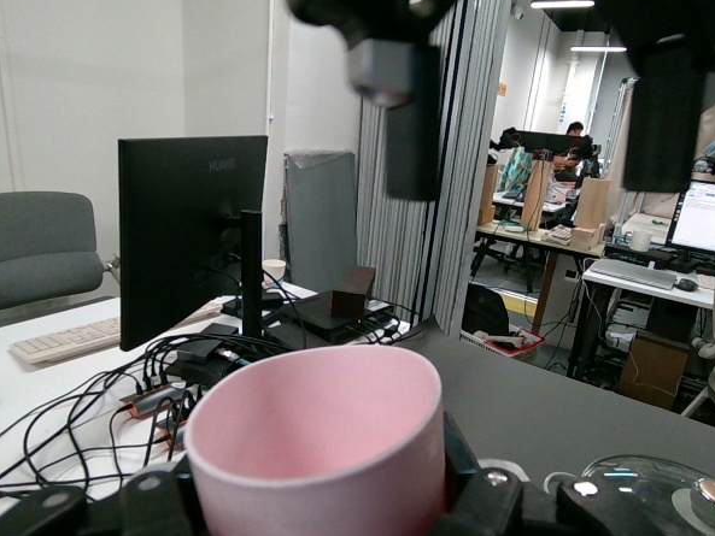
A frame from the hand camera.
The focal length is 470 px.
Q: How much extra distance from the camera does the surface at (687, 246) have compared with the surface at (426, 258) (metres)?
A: 0.93
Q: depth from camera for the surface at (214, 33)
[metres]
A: 2.29
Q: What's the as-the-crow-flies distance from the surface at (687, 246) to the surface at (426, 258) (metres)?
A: 1.66
